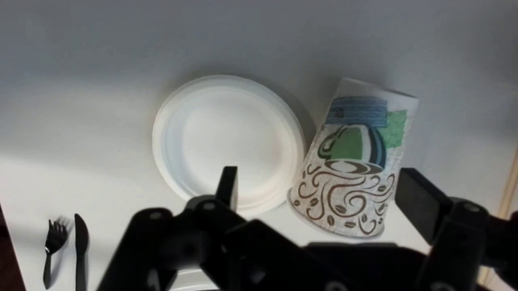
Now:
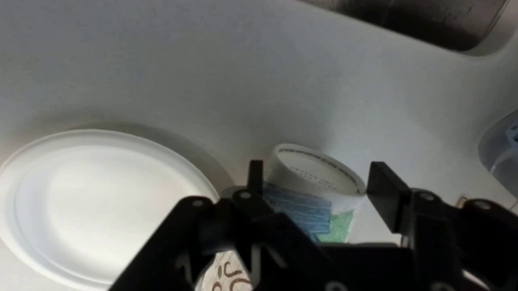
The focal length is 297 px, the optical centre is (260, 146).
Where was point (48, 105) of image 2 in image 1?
[189, 65]
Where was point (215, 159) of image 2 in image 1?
[298, 99]
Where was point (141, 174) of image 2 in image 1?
[245, 114]
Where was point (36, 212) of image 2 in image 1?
[177, 147]
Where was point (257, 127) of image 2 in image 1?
[328, 69]
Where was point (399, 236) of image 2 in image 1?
[470, 170]
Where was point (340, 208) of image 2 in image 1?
[394, 106]
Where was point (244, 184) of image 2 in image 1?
[321, 120]
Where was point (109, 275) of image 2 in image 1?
hidden
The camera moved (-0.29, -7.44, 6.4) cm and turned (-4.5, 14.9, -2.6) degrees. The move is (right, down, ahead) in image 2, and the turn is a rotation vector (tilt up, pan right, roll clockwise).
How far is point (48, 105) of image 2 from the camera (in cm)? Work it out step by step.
Match in image 1: (189, 65)
Lens distortion: small
With the camera's turn undone = (189, 65) rotated by (4.5, -14.9, 2.6) degrees = (101, 24)
Parallax in y = 24 − 105 = -81 px
Pixels from centre = 24 − 146 = -122 px
Depth = (focal length × move down − pixels from centre × move ahead) ÷ parallax = (297 × (-7.44) − (-122) × 6.4) ÷ (-81) = (-2209.68 − (-780.8)) ÷ (-81) = -1428.88 ÷ (-81) = 17.6 cm
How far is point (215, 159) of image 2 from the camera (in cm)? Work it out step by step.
Match in image 1: (298, 99)
Lens distortion: small
With the camera's turn undone = (298, 99) rotated by (4.5, -14.9, 2.6) degrees = (223, 75)
Parallax in y = 75 − 159 = -84 px
Pixels from centre = 75 − 146 = -71 px
Depth = (focal length × move down − pixels from centre × move ahead) ÷ parallax = (297 × (-7.44) − (-71) × 6.4) ÷ (-84) = (-2209.68 − (-454.4)) ÷ (-84) = -1755.28 ÷ (-84) = 20.9 cm
